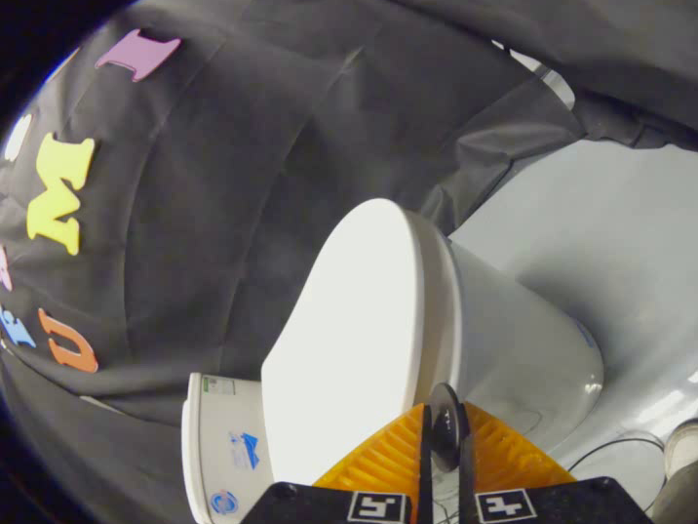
The spot at (x=677, y=445) and the spot at (x=336, y=220): which of them is farther from the lens?

spot at (x=336, y=220)

Range to the spot at (x=627, y=161), in cm?

46.6

Distance, the spot at (x=677, y=445) to the spot at (x=507, y=100), in cm?

99.5

